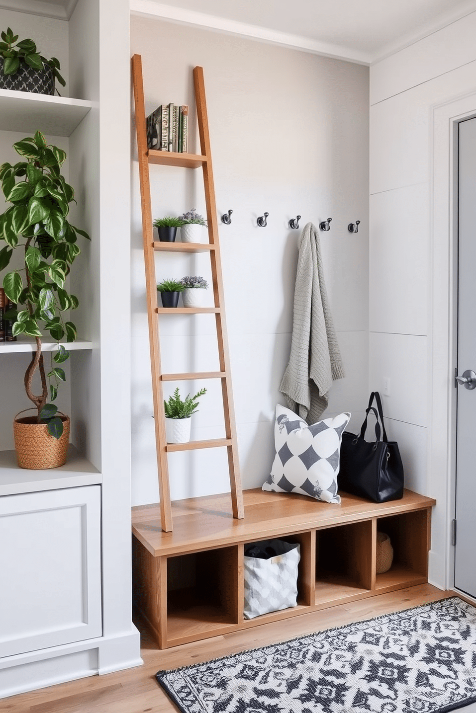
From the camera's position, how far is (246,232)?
2.95 metres

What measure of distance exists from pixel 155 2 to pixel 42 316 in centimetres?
144

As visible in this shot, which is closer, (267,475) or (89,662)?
(89,662)

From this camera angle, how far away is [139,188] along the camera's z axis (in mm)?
2685

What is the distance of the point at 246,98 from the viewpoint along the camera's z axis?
2911mm

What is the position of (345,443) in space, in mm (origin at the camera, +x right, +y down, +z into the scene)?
(515, 417, 3039)

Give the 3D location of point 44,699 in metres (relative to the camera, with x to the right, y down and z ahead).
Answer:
(-0.64, 1.13, 2.10)

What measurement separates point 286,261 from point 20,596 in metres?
1.85

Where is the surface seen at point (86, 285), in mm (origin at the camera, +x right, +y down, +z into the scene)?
(-571, -268, 2393)

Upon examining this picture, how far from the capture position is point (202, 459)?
9.49 feet

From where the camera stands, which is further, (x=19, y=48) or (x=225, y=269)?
(x=225, y=269)

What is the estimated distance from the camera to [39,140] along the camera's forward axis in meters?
2.16

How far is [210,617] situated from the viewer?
2.58 metres

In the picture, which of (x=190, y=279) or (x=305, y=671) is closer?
(x=305, y=671)

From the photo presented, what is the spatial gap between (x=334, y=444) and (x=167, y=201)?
1.30 meters

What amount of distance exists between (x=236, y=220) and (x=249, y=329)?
51 centimetres

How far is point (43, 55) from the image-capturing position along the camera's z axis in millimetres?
2516

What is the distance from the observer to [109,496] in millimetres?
2239

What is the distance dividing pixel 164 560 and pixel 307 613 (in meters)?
0.73

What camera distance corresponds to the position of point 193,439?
287 cm

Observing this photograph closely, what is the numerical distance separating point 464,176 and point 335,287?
0.80 metres
